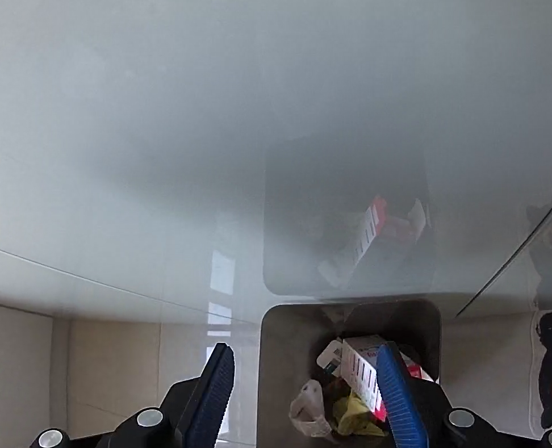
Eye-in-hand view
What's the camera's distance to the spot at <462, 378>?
Estimated at 22 inches.

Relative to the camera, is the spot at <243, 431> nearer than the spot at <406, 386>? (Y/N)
N

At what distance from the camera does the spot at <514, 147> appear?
4 inches from the camera.

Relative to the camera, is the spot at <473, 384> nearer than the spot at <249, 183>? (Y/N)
N

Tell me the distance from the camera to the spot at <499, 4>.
I'd estimate 2 inches.

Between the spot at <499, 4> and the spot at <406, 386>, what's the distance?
Around 4 inches, point to point.

